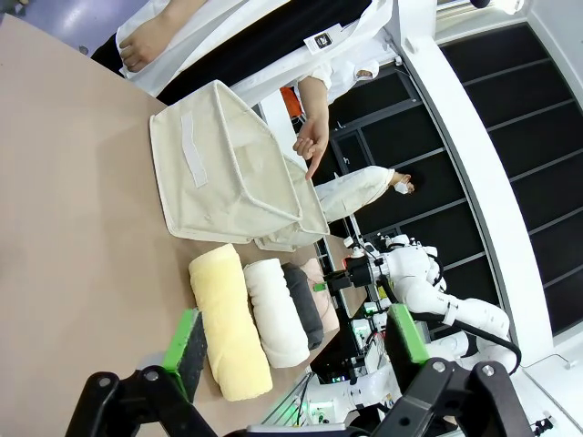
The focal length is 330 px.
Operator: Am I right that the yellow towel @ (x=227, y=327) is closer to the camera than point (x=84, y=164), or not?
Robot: no
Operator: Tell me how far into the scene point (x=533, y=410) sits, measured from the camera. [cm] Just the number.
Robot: 228.3
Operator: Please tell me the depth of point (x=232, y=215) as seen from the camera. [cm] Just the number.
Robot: 48.2
